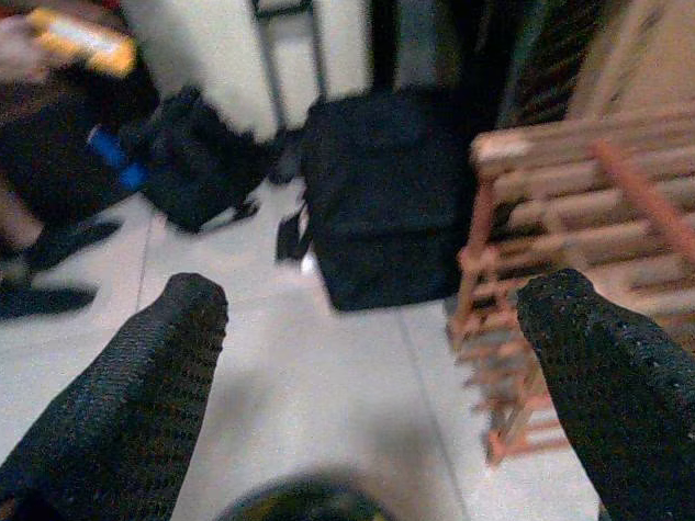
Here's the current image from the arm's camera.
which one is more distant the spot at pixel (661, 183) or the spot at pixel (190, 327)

the spot at pixel (661, 183)

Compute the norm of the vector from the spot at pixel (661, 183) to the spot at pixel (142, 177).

36.1 inches

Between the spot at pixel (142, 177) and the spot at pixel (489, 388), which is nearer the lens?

the spot at pixel (489, 388)

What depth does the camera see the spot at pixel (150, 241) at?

40.2 inches

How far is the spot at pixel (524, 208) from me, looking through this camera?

15.7 inches

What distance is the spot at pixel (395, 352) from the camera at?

31.5 inches

